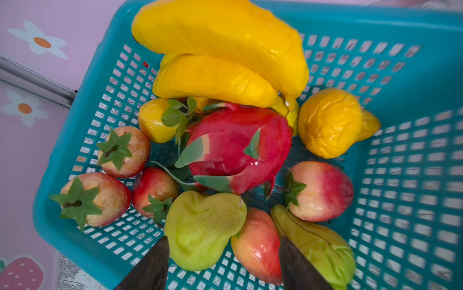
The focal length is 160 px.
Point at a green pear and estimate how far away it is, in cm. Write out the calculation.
Location: (203, 221)
Endpoints: (174, 261), (222, 193)
Apparent span = sqrt((222 - 174)**2 + (261 - 193)**2) = 83 px
Real span ~ 7.1 cm
Depth = focal length * real span / apparent span = 160 * 7.1 / 83 = 13.7 cm
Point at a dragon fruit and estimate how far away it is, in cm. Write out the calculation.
Location: (235, 152)
Endpoints: (219, 191), (250, 106)
Apparent span = sqrt((250 - 219)**2 + (191 - 106)**2) = 90 px
Real span ~ 8.0 cm
Depth = focal length * real span / apparent span = 160 * 8.0 / 90 = 14.2 cm
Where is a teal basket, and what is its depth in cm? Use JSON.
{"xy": [388, 54], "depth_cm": 13.3}
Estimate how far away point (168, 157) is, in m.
0.256
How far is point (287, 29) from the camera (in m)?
0.115
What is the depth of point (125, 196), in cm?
18.3
